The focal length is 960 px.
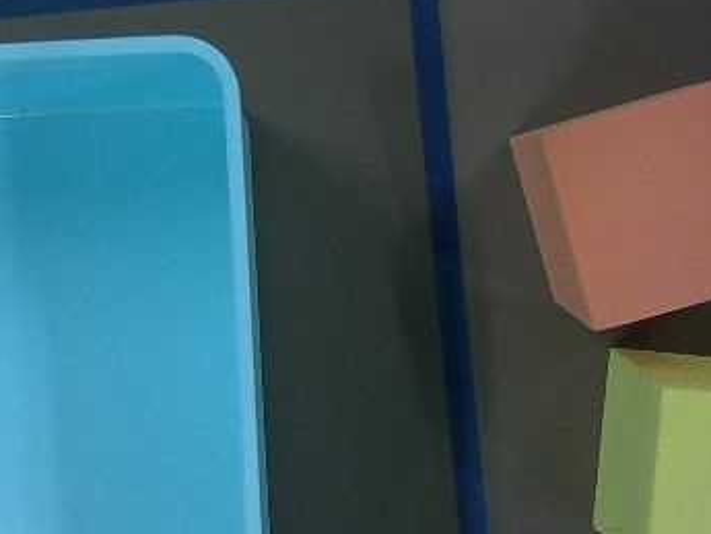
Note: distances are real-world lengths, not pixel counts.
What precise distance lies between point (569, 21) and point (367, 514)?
188 millimetres

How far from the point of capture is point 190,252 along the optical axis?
0.338 metres

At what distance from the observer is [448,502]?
350mm

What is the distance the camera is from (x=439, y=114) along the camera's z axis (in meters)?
0.333

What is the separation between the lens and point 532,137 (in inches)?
11.49

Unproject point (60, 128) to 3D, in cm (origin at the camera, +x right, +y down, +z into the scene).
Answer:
(-10.4, -4.9, 33.2)

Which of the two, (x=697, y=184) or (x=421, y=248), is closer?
(x=697, y=184)

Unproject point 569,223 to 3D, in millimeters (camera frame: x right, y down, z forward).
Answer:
(62, -13, 280)

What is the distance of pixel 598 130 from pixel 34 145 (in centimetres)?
19.2

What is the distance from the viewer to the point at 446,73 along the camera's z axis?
33.1 cm

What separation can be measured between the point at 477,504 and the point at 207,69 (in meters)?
0.186

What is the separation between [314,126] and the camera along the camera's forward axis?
13.12 inches

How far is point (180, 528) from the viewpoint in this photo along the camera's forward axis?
34.9 cm

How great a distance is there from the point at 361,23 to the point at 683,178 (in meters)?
0.121

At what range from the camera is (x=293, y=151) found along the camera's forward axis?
0.334m

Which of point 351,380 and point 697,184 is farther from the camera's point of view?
point 351,380

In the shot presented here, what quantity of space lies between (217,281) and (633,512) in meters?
0.156

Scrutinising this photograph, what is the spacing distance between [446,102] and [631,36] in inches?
2.67

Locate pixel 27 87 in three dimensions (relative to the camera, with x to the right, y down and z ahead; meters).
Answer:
(-0.098, -0.053, 0.279)

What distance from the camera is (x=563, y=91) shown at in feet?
1.088

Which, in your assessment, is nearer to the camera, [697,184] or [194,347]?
[697,184]
